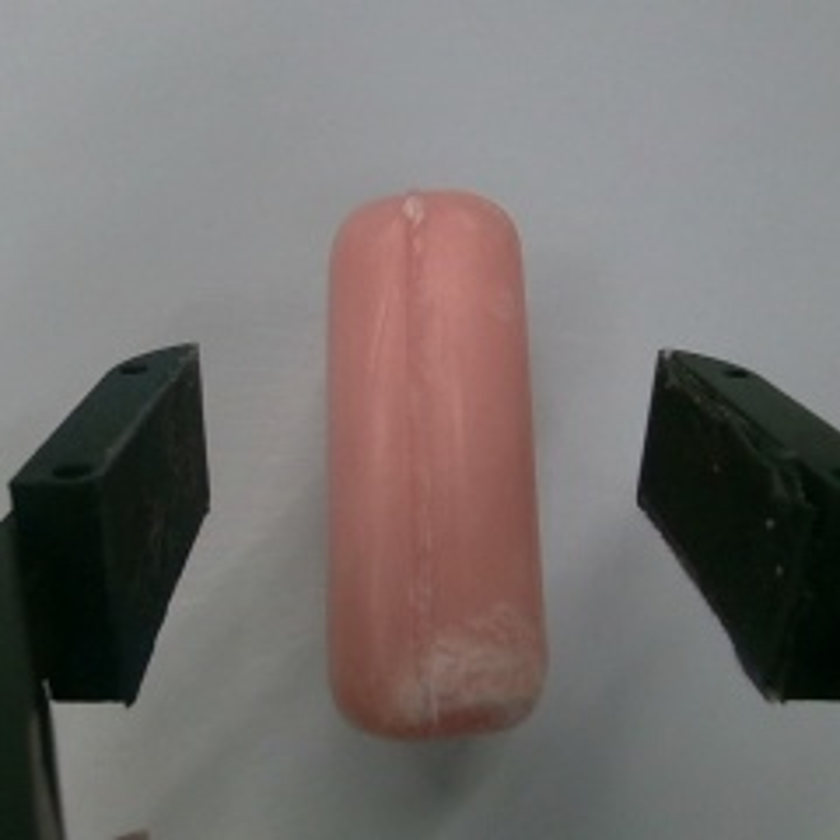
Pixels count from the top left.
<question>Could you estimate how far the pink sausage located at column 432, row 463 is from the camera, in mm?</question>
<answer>approximately 102 millimeters</answer>
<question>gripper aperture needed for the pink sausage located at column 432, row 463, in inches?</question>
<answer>approximately 1.1 inches</answer>
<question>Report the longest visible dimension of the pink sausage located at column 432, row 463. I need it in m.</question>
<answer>approximately 0.076 meters</answer>
